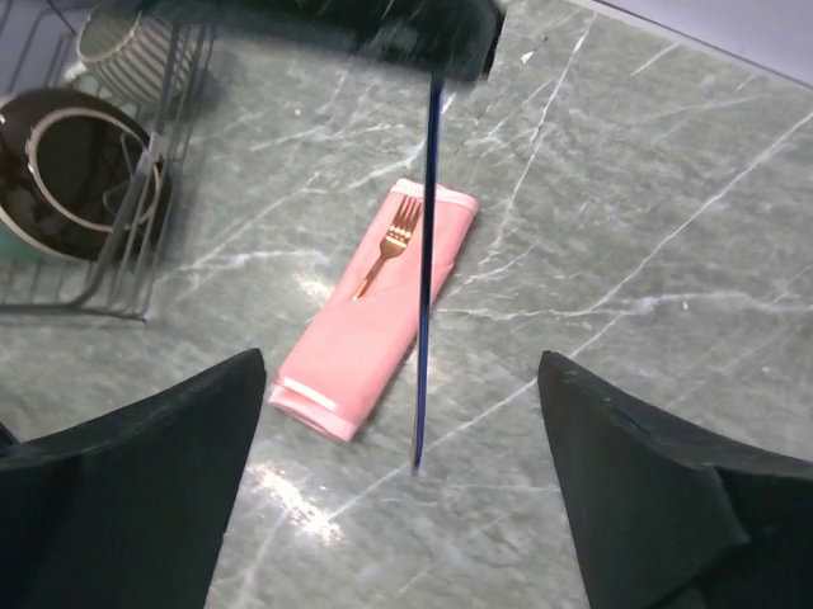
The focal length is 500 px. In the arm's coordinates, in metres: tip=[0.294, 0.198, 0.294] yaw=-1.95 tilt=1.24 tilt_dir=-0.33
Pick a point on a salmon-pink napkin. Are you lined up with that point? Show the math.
Salmon-pink napkin: pixel (337, 371)
Going straight down, the gripper lands at: (464, 446)
Offset right in the picture ≈ -0.104 m
Offset up in the picture ≈ 0.060 m
Picture right, in the arm's axes = (cos(yaw), sin(yaw)) = (cos(-1.95), sin(-1.95)) = (-0.370, -0.929)
Picture up, in the arm's axes = (-sin(yaw), cos(yaw)) = (0.929, -0.370)
Move = offset right · picture right + offset up · picture up = -0.104 · (-0.370, -0.929) + 0.060 · (0.929, -0.370) = (0.094, 0.074) m
New position = tip + move = (0.294, 0.198) + (0.094, 0.074) = (0.388, 0.272) m
Distance to move = √(0.094² + 0.074²) = 0.120 m
Lined up (within 0.02 m)? 0.120 ≥ 0.02, so no
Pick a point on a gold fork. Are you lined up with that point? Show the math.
Gold fork: pixel (399, 234)
Going straight down, the gripper lands at: (464, 446)
Offset right in the picture ≈ -0.055 m
Offset up in the picture ≈ 0.191 m
Picture right, in the arm's axes = (cos(yaw), sin(yaw)) = (cos(-1.95), sin(-1.95)) = (-0.370, -0.929)
Picture up, in the arm's axes = (-sin(yaw), cos(yaw)) = (0.929, -0.370)
Move = offset right · picture right + offset up · picture up = -0.055 · (-0.370, -0.929) + 0.191 · (0.929, -0.370) = (0.198, -0.020) m
New position = tip + move = (0.294, 0.198) + (0.198, -0.020) = (0.492, 0.178) m
Distance to move = √(0.198² + (-0.020)²) = 0.199 m
Lined up (within 0.02 m)? 0.199 ≥ 0.02, so no
